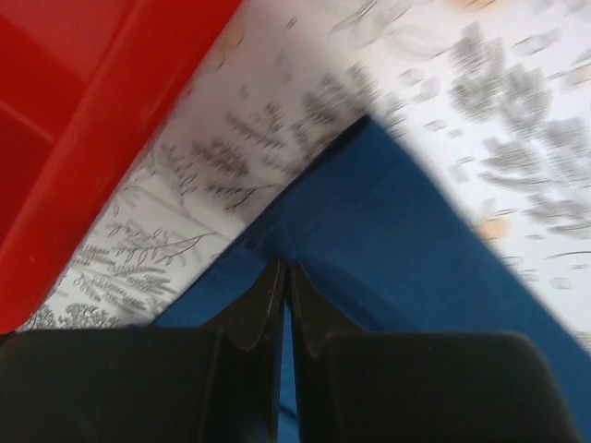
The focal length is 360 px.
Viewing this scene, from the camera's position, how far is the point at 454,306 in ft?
0.594

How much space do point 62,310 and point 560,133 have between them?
25.0cm

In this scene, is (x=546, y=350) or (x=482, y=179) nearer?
(x=482, y=179)

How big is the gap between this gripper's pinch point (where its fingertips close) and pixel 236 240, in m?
0.032

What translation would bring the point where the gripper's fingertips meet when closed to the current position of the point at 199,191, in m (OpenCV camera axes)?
(-0.037, -0.033, 0.009)

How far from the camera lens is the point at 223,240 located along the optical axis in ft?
0.556

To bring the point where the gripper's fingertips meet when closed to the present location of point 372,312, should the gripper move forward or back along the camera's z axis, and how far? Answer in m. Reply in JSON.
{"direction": "forward", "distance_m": 0.035}

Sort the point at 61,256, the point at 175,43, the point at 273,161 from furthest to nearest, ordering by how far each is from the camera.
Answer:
the point at 273,161
the point at 61,256
the point at 175,43

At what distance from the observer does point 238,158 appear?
15.0 centimetres

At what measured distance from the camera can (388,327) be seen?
0.617 ft

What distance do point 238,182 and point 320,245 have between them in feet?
0.156

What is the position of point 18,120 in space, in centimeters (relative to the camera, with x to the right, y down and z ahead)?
(-10.5, -4.1, 13.9)

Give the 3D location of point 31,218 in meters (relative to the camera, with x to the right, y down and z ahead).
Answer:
(-0.054, -0.001, 0.076)

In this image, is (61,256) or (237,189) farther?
(237,189)

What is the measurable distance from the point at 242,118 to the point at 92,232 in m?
0.091

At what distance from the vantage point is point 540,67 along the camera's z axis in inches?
5.11

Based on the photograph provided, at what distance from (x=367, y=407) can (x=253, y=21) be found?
0.431 ft

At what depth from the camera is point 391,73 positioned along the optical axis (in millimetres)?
133

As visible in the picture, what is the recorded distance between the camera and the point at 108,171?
2.80 inches

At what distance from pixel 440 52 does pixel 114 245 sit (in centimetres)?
16.1

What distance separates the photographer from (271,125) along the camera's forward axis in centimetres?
14.3

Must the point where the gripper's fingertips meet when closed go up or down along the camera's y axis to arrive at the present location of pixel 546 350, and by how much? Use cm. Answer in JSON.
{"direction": "down", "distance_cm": 4.9}

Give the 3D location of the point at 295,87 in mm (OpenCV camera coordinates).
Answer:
(3, -52, 136)

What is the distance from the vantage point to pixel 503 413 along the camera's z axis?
2.9 centimetres

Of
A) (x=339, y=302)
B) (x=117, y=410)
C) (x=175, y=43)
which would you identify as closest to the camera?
(x=117, y=410)

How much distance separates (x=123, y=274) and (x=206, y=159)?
7.8 centimetres

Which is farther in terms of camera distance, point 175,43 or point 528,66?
point 528,66
